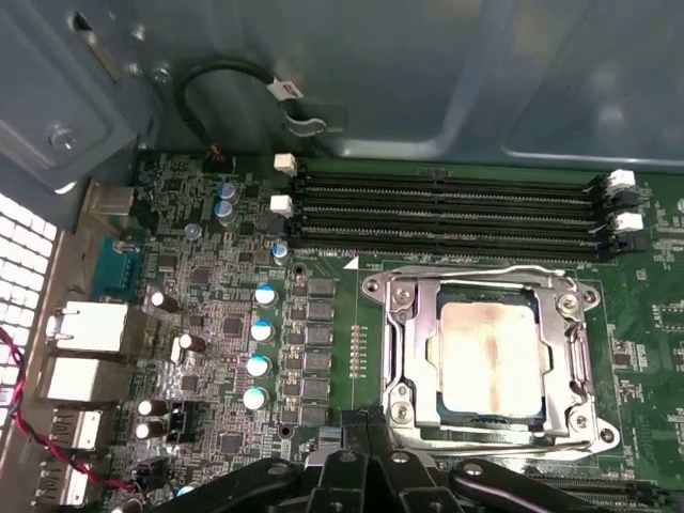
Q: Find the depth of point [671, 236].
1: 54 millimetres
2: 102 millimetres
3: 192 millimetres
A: 3: 192 millimetres
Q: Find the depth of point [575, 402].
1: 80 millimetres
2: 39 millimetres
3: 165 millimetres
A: 3: 165 millimetres
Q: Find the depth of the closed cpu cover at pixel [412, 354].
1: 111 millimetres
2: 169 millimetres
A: 2: 169 millimetres
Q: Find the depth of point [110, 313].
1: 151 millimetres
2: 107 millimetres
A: 1: 151 millimetres
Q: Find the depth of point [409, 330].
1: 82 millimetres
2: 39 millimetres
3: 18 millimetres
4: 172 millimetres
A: 4: 172 millimetres
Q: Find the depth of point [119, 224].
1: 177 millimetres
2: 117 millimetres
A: 1: 177 millimetres
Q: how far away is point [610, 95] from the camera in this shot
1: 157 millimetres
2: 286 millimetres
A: 1: 157 millimetres
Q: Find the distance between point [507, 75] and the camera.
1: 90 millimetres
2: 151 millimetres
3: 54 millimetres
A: 2: 151 millimetres
